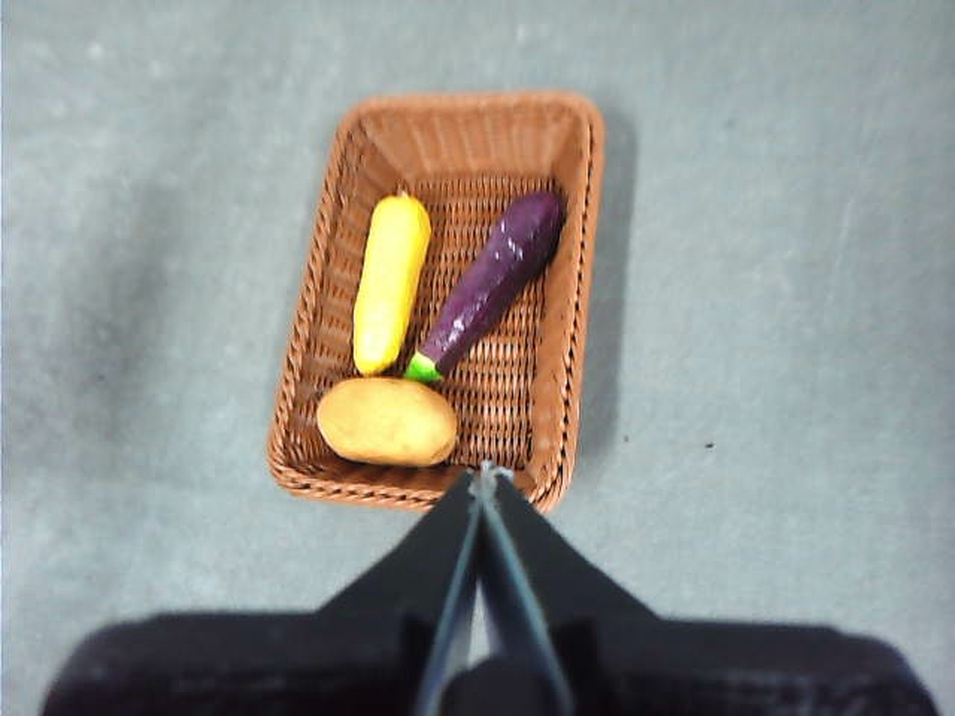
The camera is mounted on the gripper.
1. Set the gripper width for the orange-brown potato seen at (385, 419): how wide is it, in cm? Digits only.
5.4
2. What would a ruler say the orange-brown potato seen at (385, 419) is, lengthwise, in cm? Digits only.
8.8
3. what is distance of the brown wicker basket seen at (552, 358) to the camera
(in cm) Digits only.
42.7
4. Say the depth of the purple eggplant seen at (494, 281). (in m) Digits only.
0.448
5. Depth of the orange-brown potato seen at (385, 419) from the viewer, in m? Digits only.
0.407
